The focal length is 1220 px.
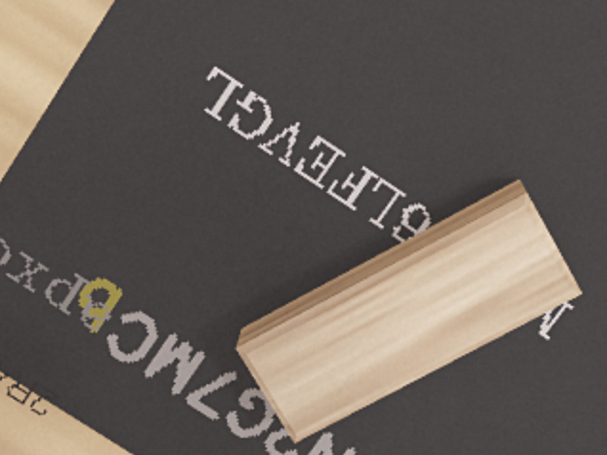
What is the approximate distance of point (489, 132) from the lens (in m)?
0.192

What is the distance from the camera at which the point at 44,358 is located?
20.6 centimetres

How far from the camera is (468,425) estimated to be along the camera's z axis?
0.205 meters

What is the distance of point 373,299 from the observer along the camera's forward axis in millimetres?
188

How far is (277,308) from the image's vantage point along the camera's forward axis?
7.94 inches

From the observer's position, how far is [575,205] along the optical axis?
0.194 meters

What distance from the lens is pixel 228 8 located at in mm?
189

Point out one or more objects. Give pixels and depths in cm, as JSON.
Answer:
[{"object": "block", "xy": [407, 312], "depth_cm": 18.8}]

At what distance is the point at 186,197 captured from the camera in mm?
197
